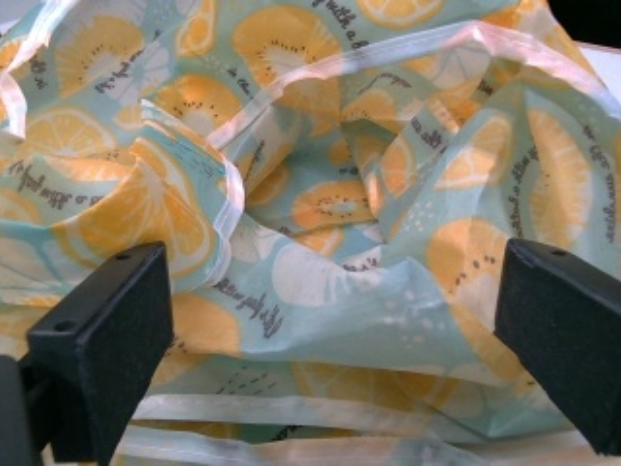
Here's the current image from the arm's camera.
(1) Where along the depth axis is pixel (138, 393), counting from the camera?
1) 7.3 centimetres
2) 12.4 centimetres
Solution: 1
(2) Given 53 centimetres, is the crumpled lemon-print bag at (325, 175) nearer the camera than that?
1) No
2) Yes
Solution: 2
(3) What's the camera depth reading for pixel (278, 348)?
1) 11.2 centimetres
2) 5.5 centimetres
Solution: 1
